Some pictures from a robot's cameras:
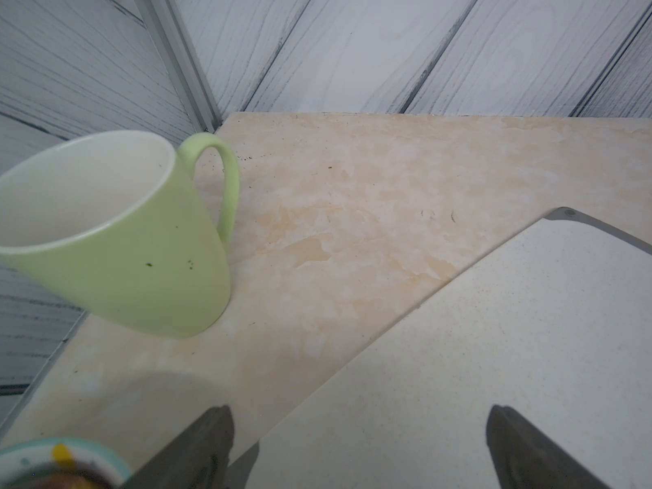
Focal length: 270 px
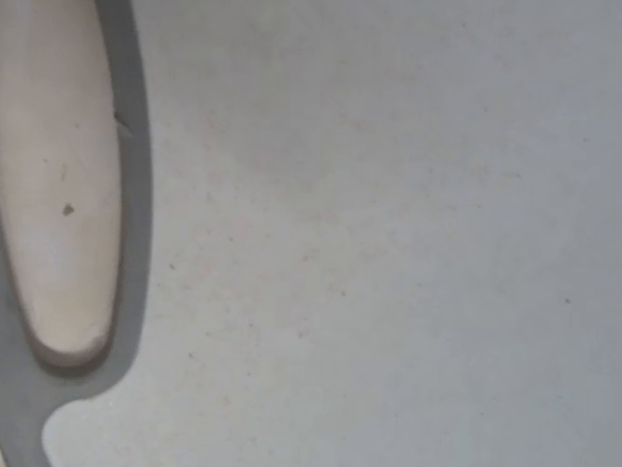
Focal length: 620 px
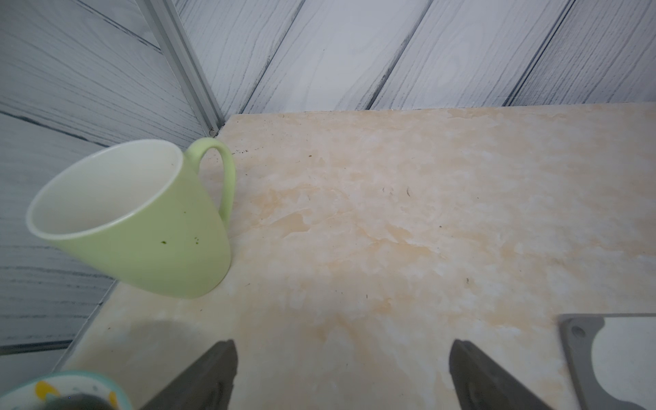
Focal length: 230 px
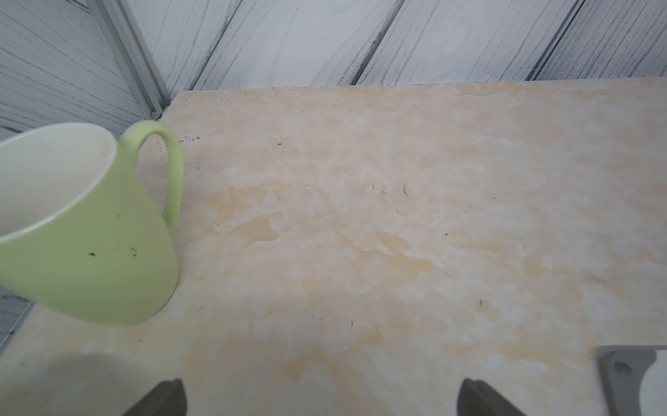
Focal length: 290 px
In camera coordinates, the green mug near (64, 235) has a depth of 10.9 centimetres.
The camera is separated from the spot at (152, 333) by 17.0 centimetres.
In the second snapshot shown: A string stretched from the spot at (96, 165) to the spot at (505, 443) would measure 14.0 centimetres.
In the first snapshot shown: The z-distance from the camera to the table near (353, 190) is 25.9 centimetres.
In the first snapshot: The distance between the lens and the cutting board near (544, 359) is 15.2 centimetres.
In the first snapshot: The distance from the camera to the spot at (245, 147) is 32.0 centimetres.
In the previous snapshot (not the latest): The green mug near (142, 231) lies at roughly 12.0 centimetres from the camera.
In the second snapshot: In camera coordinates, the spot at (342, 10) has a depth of 13.6 centimetres.
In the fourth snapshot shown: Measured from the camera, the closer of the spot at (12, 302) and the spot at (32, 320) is the spot at (32, 320).
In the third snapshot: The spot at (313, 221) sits 22.8 centimetres from the camera.
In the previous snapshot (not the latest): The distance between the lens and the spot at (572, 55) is 32.9 centimetres.
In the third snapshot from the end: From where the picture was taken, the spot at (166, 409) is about 15.5 centimetres away.
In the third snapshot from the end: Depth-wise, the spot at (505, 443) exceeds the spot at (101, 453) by 5.4 centimetres.
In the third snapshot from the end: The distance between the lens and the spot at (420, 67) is 14.9 centimetres.
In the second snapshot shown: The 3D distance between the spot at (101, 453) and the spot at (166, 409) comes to 2.0 centimetres.
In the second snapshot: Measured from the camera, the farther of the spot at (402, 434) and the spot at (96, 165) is the spot at (402, 434).
